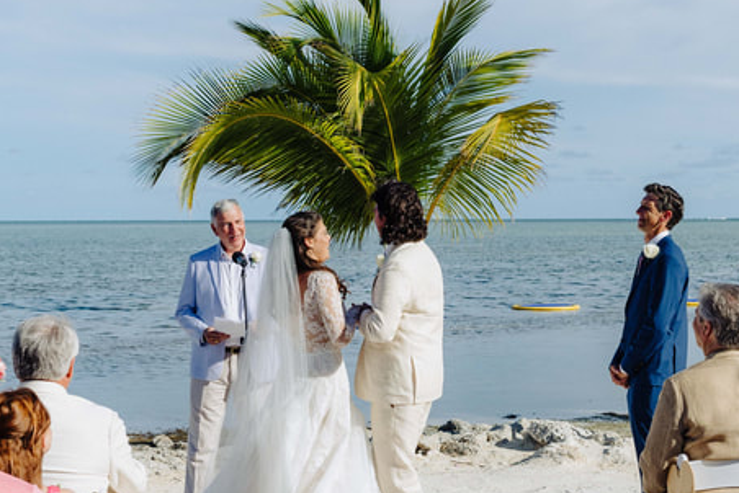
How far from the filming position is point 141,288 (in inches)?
1934

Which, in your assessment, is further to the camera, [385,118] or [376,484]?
[385,118]

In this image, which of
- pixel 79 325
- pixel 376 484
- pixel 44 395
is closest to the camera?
pixel 44 395

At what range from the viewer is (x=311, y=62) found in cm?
924

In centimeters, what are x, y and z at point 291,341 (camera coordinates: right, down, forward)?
(-44, 55, 692)

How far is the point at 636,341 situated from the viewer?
23.6 feet

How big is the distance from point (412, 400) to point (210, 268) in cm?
172

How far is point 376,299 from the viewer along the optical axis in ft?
22.2

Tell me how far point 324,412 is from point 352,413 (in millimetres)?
178

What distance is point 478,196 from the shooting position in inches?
371

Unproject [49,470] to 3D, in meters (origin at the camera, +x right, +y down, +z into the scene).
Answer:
(-1.28, 0.91, 4.95)

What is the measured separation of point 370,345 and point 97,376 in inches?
660

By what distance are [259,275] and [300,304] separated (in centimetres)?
74

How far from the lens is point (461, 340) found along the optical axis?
92.6ft

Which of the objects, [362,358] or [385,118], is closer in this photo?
[362,358]

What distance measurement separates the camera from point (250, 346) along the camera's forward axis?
7024mm

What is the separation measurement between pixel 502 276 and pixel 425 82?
46.2 metres

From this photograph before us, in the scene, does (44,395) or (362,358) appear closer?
(44,395)

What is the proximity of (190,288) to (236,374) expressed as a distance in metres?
0.96

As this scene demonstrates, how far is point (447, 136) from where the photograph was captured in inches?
367

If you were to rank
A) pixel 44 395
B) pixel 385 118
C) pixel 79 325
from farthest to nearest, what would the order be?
pixel 79 325 > pixel 385 118 > pixel 44 395

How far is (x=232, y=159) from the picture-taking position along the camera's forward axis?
9.10m

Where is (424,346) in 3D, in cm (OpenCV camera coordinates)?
(31, 57, 688)
